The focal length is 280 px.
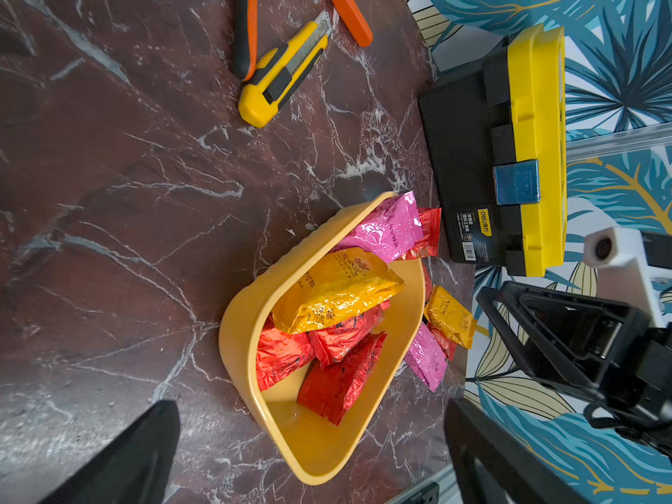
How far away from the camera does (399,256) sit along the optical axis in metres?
0.327

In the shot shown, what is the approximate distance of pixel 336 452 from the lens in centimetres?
24.2

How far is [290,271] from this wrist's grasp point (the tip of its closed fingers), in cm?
11.2

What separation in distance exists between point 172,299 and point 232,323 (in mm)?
45

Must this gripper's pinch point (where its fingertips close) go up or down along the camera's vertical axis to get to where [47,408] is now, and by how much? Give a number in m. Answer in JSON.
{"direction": "down", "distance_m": 0.030}

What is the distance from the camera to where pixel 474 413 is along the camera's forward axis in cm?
8.7

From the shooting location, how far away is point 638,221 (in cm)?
67.3

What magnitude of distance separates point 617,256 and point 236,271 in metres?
0.320

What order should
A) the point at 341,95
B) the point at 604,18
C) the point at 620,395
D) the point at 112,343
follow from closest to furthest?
the point at 112,343 → the point at 620,395 → the point at 341,95 → the point at 604,18

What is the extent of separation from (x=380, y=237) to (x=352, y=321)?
8.2 cm

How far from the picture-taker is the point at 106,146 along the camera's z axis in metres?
0.159

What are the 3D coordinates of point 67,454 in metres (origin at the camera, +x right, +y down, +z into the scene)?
(-0.153, 0.108, 0.147)

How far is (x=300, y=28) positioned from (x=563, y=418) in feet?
2.757

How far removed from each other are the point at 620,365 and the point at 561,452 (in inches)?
23.35

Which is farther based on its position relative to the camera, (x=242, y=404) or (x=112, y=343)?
(x=242, y=404)

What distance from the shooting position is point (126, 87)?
0.548ft

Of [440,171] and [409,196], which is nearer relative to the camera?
[409,196]

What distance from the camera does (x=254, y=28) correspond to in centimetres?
21.4

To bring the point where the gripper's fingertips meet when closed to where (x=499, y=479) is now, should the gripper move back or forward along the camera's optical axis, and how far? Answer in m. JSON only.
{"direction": "back", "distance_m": 0.021}

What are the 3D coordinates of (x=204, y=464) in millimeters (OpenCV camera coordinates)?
(-103, 154, 210)

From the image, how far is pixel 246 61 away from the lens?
21.0 centimetres

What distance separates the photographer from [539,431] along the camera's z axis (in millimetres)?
669

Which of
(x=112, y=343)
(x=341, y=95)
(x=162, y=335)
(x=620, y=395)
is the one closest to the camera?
(x=112, y=343)

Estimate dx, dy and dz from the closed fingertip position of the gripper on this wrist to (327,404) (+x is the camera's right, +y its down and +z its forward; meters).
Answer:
(0.000, 0.083, 0.169)

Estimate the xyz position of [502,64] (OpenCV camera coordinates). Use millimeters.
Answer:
(219, -234, 397)

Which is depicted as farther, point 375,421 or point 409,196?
point 375,421

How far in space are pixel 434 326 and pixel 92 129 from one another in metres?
0.510
